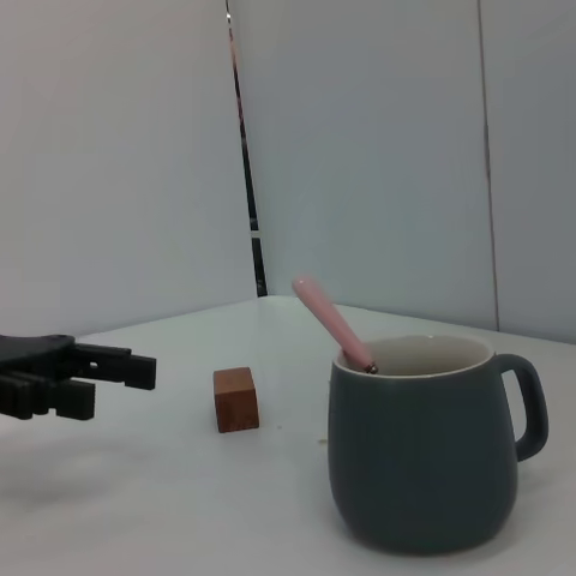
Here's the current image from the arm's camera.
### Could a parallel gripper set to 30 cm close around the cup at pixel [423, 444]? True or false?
True.

